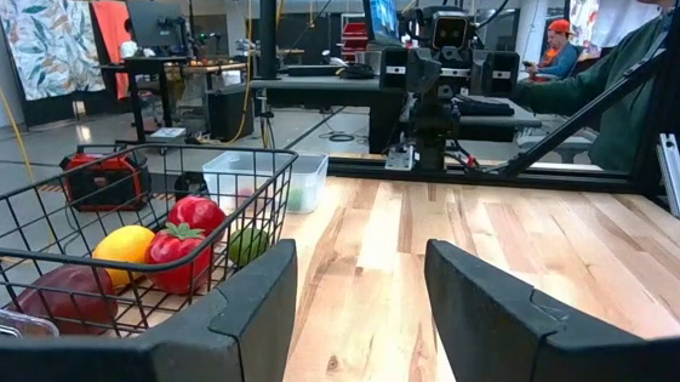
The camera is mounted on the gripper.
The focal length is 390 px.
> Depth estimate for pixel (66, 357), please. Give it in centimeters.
~3.4 cm
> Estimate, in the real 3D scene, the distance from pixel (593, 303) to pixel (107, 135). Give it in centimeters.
~524.1 cm
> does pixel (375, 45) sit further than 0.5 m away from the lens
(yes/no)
Yes
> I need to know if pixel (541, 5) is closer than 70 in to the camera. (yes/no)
No
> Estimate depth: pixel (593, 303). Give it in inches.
~15.8 in
